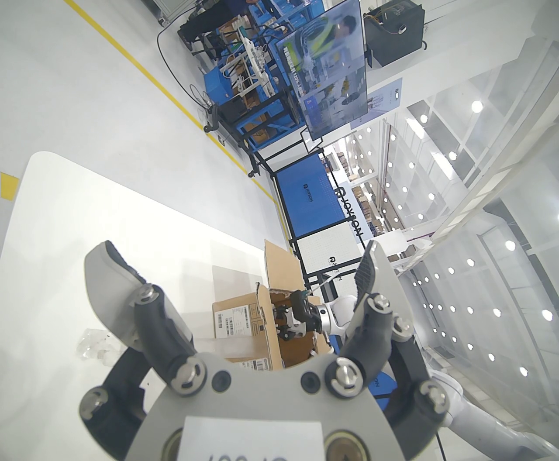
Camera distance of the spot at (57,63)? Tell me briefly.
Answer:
Around 1.02 metres.
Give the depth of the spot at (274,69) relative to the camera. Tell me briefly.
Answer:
2.94 metres from the camera.
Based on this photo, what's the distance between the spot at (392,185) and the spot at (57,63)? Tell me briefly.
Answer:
Just about 6.84 metres.
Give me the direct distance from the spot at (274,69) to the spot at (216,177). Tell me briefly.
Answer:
Somewhere around 2.03 metres.
